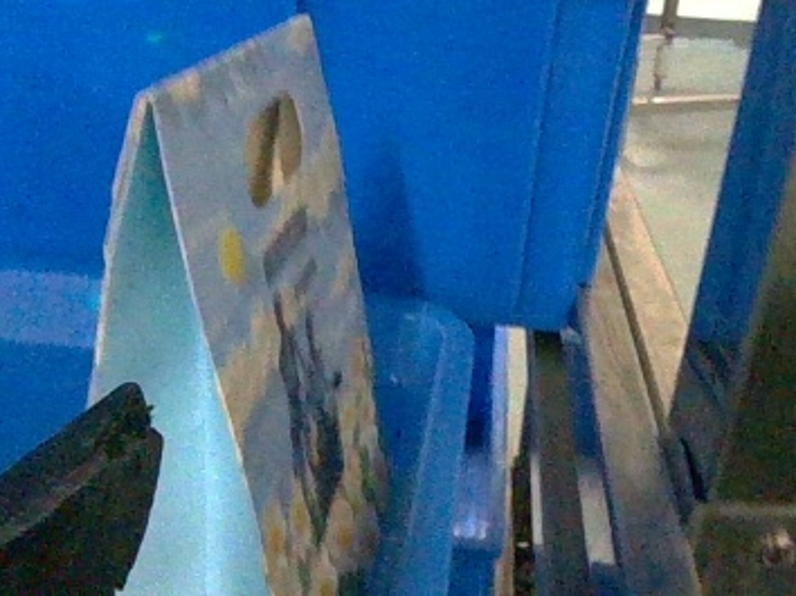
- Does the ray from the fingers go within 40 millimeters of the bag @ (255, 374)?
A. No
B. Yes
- A. No
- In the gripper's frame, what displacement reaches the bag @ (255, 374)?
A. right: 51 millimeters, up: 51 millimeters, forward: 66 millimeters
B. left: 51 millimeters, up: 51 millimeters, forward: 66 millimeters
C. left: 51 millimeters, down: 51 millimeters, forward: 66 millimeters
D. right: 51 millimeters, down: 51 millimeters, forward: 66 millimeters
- C. left: 51 millimeters, down: 51 millimeters, forward: 66 millimeters
